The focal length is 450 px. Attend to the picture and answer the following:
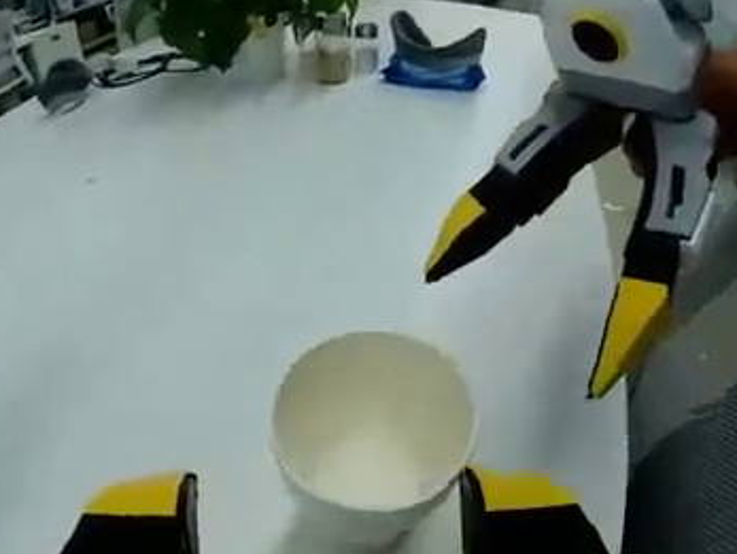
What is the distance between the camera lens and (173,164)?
517mm

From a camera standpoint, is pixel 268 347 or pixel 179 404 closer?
pixel 179 404

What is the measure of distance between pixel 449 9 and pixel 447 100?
107.3cm

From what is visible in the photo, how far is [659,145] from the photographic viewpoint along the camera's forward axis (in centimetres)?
17.1

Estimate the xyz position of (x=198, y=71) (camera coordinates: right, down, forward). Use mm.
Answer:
(-352, -438, 833)

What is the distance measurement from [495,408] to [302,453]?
0.166m

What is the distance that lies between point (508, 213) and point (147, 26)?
691mm

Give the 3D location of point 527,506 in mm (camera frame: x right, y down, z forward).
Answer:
(36, 50, 86)

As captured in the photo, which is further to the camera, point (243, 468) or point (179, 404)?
point (179, 404)

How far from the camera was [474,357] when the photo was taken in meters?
0.313

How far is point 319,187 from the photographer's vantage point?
47.4 centimetres

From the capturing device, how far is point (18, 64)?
1.938 meters

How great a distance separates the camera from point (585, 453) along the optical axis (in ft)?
0.838

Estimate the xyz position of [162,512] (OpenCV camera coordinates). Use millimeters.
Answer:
(-42, 51, 79)

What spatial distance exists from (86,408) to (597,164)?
2.738m

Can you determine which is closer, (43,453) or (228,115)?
(43,453)

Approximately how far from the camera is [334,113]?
627 mm

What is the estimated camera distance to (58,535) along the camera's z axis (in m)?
0.190

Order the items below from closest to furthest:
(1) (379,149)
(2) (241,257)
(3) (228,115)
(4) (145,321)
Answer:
(4) (145,321)
(2) (241,257)
(1) (379,149)
(3) (228,115)

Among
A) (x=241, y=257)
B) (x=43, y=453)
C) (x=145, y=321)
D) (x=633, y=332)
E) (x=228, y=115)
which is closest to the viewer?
(x=633, y=332)

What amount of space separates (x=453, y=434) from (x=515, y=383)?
0.152 metres

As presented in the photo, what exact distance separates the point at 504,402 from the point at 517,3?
338.3 centimetres

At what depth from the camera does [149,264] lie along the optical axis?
37.7 centimetres
